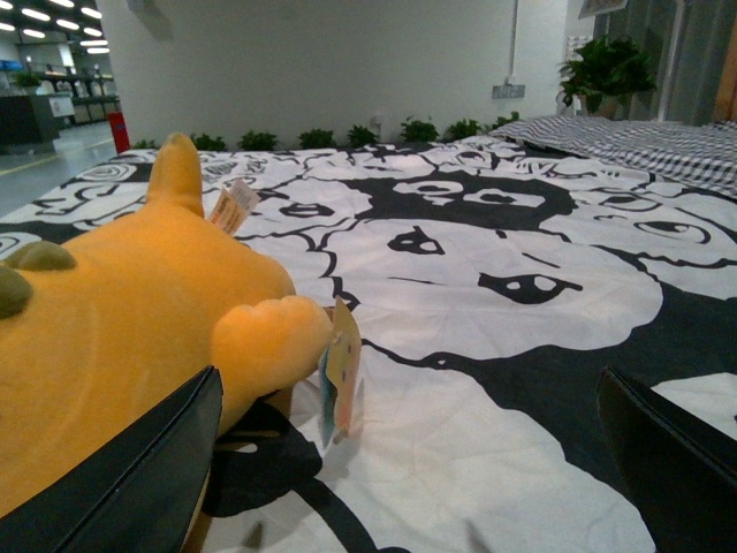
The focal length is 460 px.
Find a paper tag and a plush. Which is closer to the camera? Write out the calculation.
Paper tag: at (340, 366), depth ≈ 24.5 cm
Plush: at (127, 333), depth ≈ 15.7 cm
Compare the depths: 15.7 < 24.5
Closer: plush
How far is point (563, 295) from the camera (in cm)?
39.7
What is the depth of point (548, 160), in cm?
97.7
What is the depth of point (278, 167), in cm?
103.3
